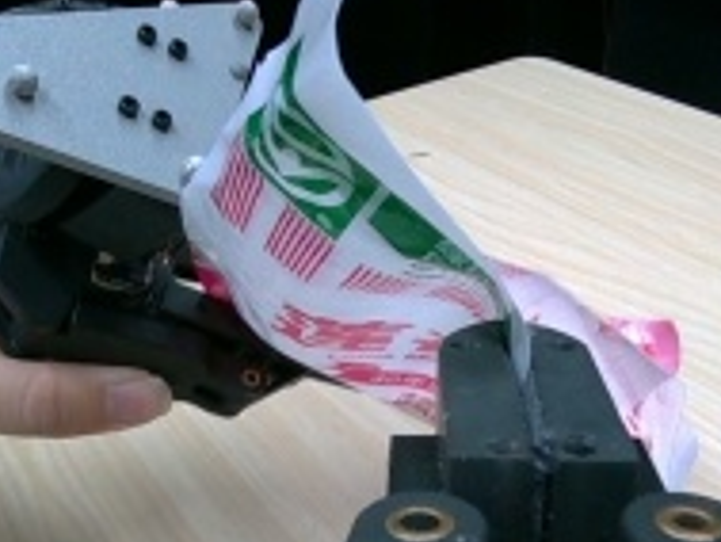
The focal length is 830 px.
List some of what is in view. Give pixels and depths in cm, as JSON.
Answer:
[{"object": "printed bag", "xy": [341, 246], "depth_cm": 12.9}]

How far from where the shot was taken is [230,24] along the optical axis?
0.199 m

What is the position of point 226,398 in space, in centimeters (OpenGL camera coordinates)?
(-3.7, -3.6, -23.4)

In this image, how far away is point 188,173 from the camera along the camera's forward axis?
0.175m

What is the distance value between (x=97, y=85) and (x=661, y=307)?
318mm

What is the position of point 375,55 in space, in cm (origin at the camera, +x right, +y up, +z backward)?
(3.3, 40.3, -160.0)

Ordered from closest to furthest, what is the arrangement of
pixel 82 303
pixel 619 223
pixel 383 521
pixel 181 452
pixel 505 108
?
pixel 383 521, pixel 82 303, pixel 181 452, pixel 619 223, pixel 505 108

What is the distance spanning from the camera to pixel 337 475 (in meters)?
0.328

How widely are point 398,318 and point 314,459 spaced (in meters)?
0.212

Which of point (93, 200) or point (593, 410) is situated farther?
point (93, 200)

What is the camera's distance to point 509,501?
0.079 metres

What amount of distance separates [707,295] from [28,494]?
1.086ft

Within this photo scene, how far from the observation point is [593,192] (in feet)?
1.714

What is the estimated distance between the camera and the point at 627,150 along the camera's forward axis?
572mm

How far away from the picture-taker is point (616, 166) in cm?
55.3

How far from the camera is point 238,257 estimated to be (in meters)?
0.157

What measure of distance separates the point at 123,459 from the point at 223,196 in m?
0.226

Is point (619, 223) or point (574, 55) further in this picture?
point (574, 55)
